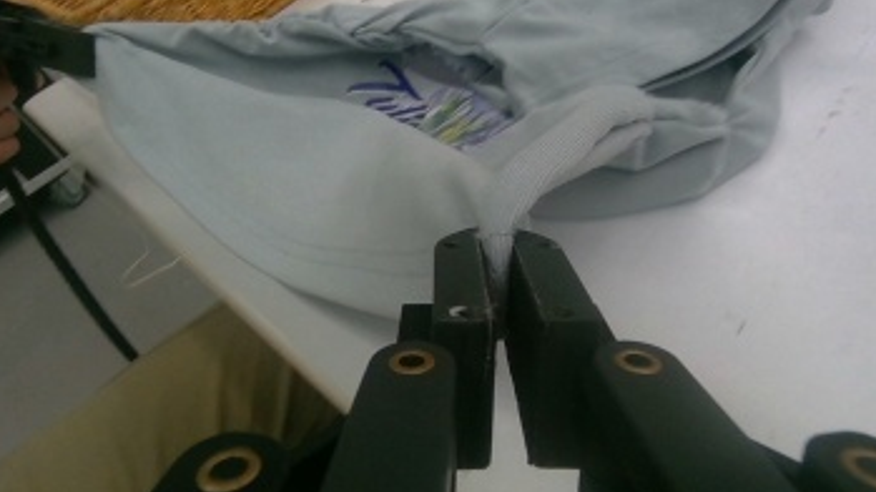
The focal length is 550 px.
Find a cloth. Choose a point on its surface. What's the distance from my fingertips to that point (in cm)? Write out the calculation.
Where the fingertips would meet: at (486, 276), depth ≈ 11.2 cm
Cloth: at (350, 129), depth ≈ 22.8 cm
Ahead = object depth − fingertip depth = 22.8 − 11.2 = 11.6 cm
Right of the fingertips ≈ -4.8 cm
Down from the fingertips ≈ -5.5 cm
Total distance = √(ahead² + right² + down²) = √(11.6² + (-4.8)² + (-5.5)²) = 13.7 cm
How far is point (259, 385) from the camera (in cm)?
40.2
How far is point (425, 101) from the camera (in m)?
0.295
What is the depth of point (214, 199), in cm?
24.1
